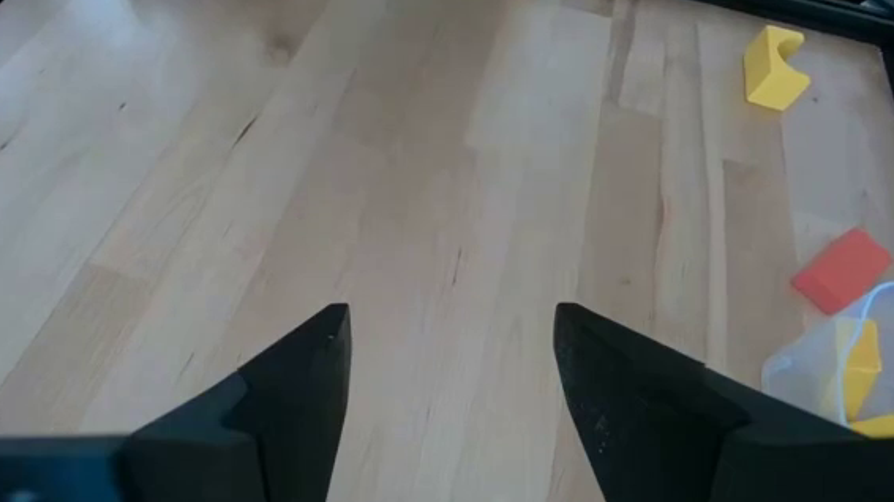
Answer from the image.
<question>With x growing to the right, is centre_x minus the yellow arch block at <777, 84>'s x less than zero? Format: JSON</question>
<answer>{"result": "yes"}</answer>
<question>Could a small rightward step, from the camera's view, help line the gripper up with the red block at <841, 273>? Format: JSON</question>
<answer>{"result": "yes"}</answer>
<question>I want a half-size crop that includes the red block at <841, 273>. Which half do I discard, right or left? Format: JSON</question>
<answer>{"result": "left"}</answer>
